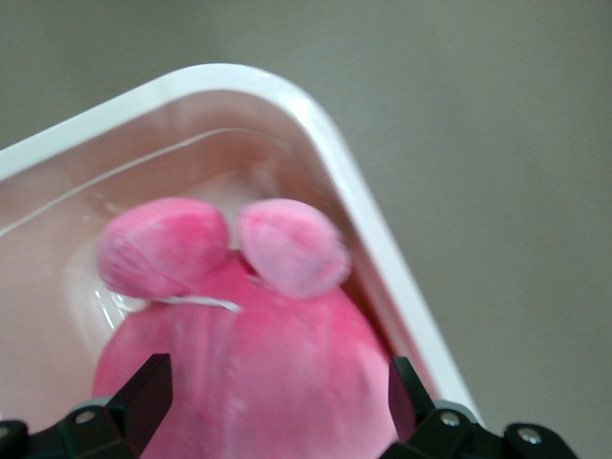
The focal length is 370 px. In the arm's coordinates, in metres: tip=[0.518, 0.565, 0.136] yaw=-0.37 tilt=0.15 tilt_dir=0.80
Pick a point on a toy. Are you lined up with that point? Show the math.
Toy: pixel (259, 354)
Where the gripper would land: (284, 356)
Error right in the image ≈ -0.012 m
Error up in the image ≈ 0.002 m
Image right, in the arm's axes = (cos(yaw), sin(yaw)) = (cos(-0.37), sin(-0.37)) = (0.932, -0.362)
Image up, in the arm's axes = (-sin(yaw), cos(yaw)) = (0.362, 0.932)
Move = error right · image right + error up · image up = -0.012 · (0.932, -0.362) + 0.002 · (0.362, 0.932) = (-0.010, 0.006) m
New position = tip + move = (0.518, 0.565) + (-0.010, 0.006) = (0.508, 0.571) m
Length of the move = √((-0.010)² + 0.006²) = 0.012 m
Lined up (within 0.02 m)? 0.012 < 0.02, so yes
